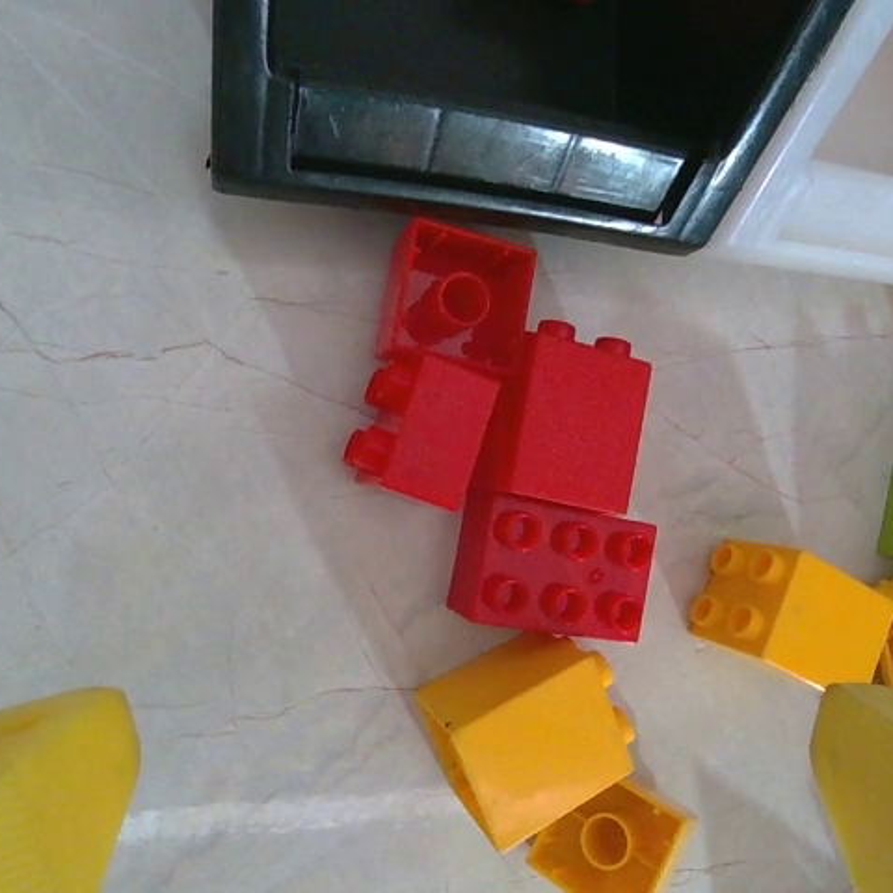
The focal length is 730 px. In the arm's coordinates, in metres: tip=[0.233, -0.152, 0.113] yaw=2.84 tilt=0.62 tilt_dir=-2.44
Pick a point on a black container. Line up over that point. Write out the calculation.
Black container: at (596, 157)
Going straight down, the gripper lands at: (330, 611)
Error right in the image ≈ 0.051 m
Error up in the image ≈ 0.105 m
Image right, in the arm's axes = (cos(yaw), sin(yaw)) = (cos(2.84), sin(2.84)) = (-0.955, 0.297)
Image up, in the arm's axes = (-sin(yaw), cos(yaw)) = (-0.297, -0.955)
Move = error right * image right + error up * image up = 0.051 * (-0.955, 0.297) + 0.105 * (-0.297, -0.955) = (-0.080, -0.085) m
Target = tip + move = (0.233, -0.152) + (-0.080, -0.085) = (0.153, -0.237) m
Distance to move = sqrt((-0.080)^2 + (-0.085)^2) = 0.117 m
Lined up before moving (within 0.02 m)? 0.117 >= 0.02, so no
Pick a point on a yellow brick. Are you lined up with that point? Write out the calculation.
Yellow brick: at (525, 726)
Going straight down, the gripper lands at: (330, 611)
Error right in the image ≈ 0.039 m
Error up in the image ≈ -0.024 m
Image right, in the arm's axes = (cos(yaw), sin(yaw)) = (cos(2.84), sin(2.84)) = (-0.955, 0.297)
Image up, in the arm's axes = (-sin(yaw), cos(yaw)) = (-0.297, -0.955)
Move = error right * image right + error up * image up = 0.039 * (-0.955, 0.297) + (-0.024) * (-0.297, -0.955) = (-0.030, 0.035) m
Target = tip + move = (0.233, -0.152) + (-0.030, 0.035) = (0.203, -0.117) m
Distance to move = sqrt((-0.030)^2 + 0.035^2) = 0.046 m
Lined up (within 0.02 m)? 0.046 >= 0.02, so no
